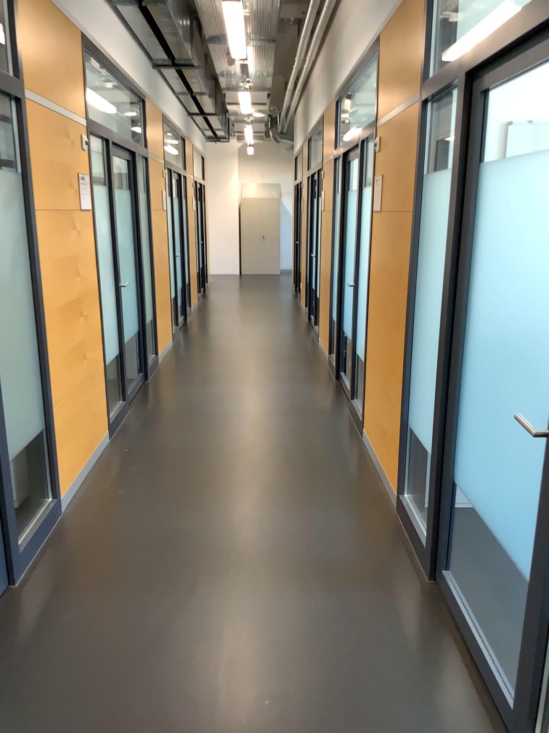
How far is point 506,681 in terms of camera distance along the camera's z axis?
2.06 metres

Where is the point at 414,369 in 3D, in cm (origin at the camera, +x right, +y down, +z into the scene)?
(70, 5, 300)

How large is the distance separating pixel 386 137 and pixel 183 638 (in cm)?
268

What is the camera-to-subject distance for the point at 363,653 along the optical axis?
2207mm

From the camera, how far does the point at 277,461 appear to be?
3.86 meters

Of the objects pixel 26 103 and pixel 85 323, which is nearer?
pixel 26 103

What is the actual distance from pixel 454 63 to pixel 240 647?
2223mm

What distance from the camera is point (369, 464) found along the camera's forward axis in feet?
12.6

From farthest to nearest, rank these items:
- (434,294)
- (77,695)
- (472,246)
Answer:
1. (434,294)
2. (472,246)
3. (77,695)

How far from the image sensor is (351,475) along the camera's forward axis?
145 inches

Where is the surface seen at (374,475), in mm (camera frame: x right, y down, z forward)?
(614, 707, 3682)

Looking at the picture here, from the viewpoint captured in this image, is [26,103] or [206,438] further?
[206,438]

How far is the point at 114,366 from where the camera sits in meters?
4.49

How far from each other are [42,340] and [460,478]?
199 centimetres

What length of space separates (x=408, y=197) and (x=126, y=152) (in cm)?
286

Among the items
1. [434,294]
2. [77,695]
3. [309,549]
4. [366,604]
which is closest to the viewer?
[77,695]

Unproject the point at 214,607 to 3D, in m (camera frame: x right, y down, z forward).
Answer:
(-0.24, 1.01, 2.46)

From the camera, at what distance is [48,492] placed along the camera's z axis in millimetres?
2990

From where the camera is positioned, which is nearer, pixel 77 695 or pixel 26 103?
pixel 77 695

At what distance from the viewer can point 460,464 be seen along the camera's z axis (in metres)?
2.43

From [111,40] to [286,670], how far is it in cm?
422

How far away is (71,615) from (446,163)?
2367mm

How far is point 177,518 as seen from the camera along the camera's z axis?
125 inches
